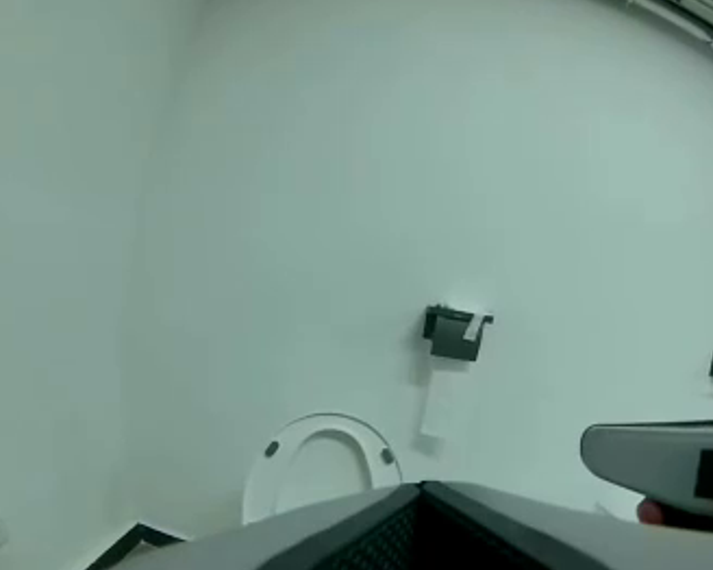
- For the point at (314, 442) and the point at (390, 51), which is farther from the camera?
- the point at (390, 51)
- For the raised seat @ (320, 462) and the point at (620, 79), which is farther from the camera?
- the point at (620, 79)
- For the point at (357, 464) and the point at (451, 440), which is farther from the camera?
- the point at (451, 440)
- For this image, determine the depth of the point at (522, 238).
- approximately 913 mm
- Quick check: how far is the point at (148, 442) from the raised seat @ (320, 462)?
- approximately 783 mm
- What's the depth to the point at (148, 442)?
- approximately 1035 mm
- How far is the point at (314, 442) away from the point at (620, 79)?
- approximately 1558 mm
